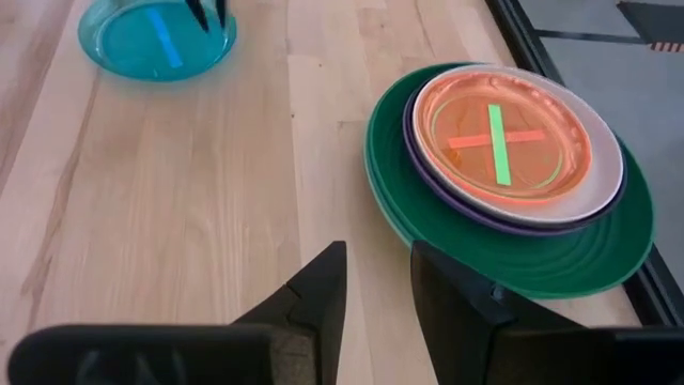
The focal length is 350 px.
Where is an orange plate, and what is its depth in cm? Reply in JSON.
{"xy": [547, 139], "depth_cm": 32.4}
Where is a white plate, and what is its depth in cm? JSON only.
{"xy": [592, 194], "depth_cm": 27.9}
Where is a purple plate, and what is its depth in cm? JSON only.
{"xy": [547, 230], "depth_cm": 26.3}
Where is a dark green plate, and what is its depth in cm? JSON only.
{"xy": [573, 265], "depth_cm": 26.8}
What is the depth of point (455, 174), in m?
0.28
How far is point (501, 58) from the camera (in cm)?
46.6
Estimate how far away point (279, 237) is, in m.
0.30
